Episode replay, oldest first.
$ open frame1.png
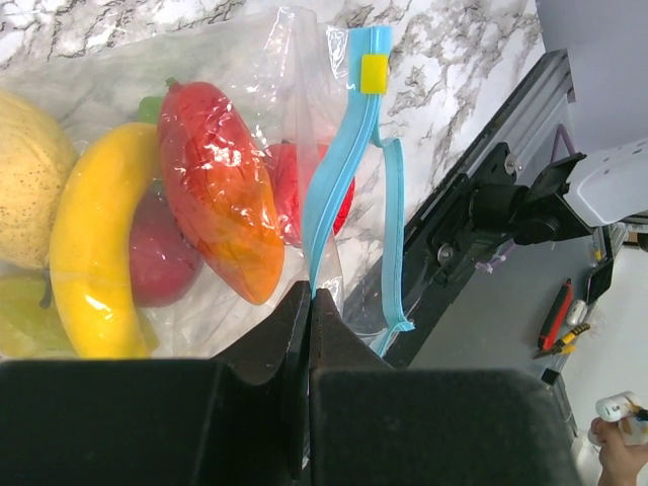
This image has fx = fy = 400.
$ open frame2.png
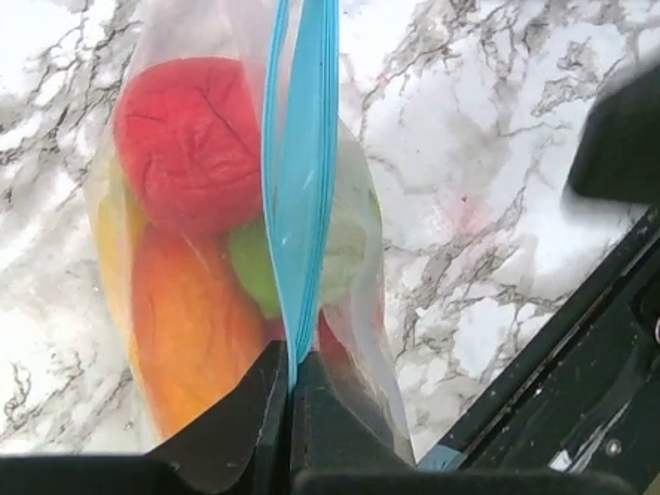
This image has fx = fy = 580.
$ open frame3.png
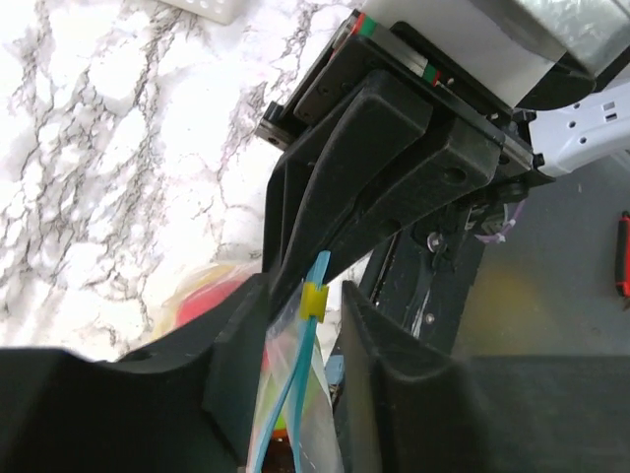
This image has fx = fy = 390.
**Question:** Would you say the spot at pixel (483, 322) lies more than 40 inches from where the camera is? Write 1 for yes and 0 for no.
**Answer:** 0

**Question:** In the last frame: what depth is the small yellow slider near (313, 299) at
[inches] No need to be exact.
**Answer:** 6

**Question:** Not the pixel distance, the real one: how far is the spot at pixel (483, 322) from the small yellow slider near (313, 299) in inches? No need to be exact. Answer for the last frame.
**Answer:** 17

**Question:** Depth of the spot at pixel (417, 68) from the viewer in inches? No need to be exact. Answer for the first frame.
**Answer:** 17

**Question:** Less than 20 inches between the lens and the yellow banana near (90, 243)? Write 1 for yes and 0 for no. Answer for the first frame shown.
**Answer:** 1

